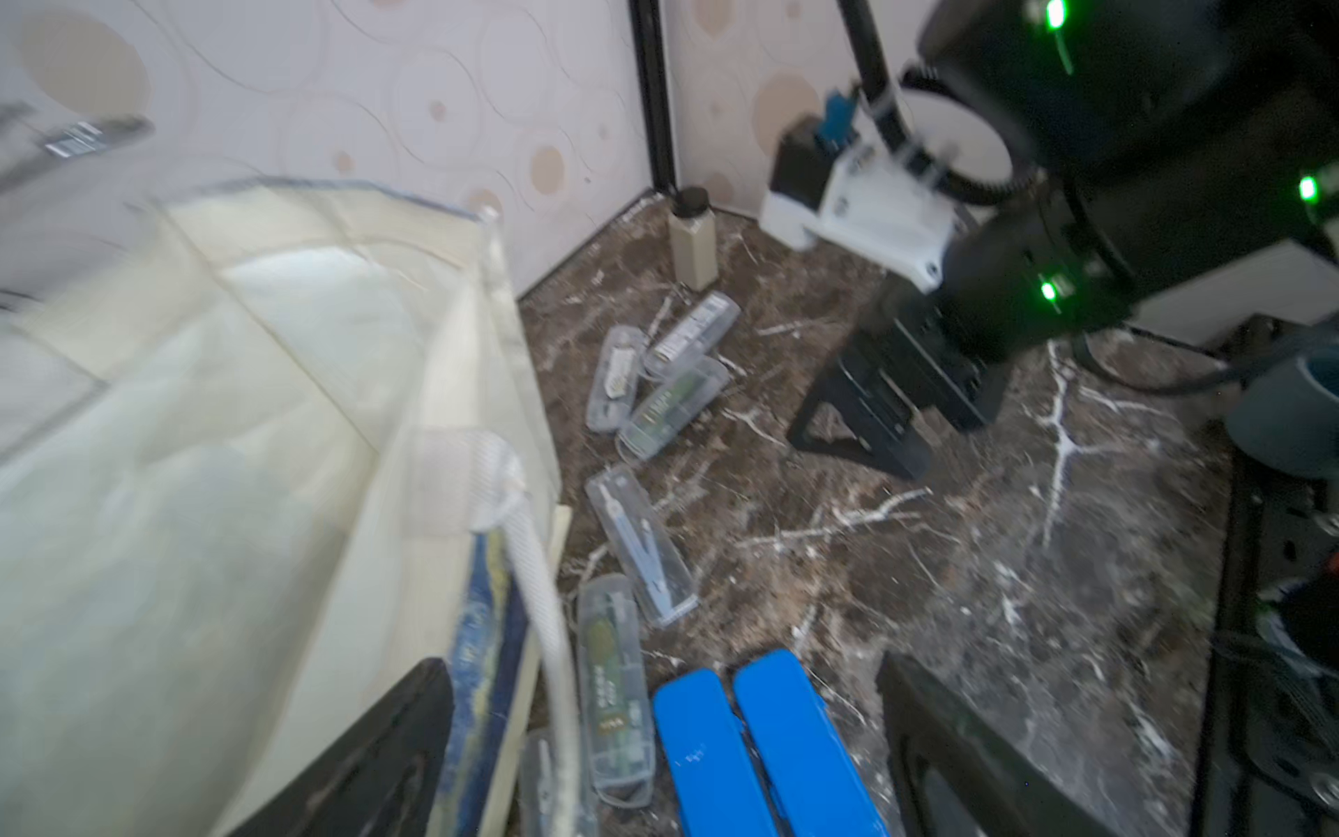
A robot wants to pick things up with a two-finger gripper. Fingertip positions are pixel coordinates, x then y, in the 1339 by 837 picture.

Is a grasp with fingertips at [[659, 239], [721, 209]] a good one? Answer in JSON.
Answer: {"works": true}

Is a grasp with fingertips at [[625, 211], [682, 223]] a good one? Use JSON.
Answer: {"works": false, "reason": "finger_hits_object"}

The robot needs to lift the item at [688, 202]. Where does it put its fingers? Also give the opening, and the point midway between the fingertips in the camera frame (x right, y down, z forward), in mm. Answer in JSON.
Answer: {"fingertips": [[661, 227], [720, 220]], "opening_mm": 68, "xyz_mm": [31, -208, 538]}

